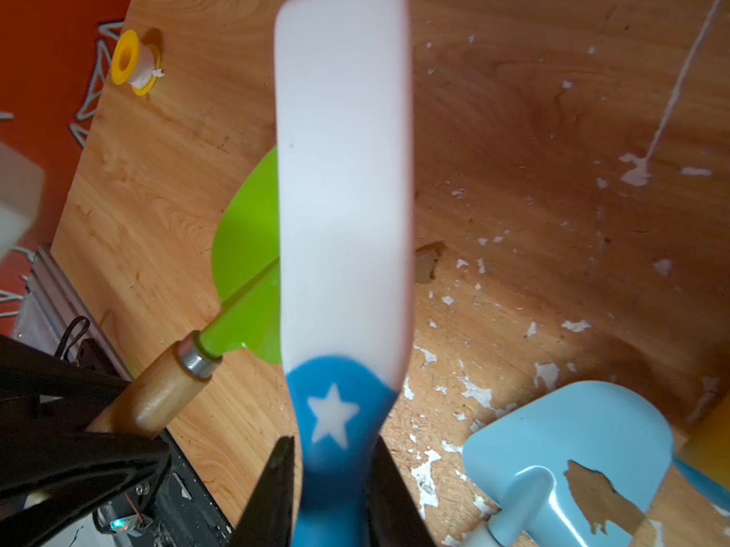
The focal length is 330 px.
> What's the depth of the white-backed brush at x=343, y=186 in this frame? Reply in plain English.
Roughly 2.7 inches.
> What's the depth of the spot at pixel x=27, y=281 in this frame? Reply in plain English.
Roughly 18.2 inches.
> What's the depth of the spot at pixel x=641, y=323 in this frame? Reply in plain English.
Roughly 6.9 inches.
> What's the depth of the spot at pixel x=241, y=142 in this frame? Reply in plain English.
Roughly 11.4 inches.
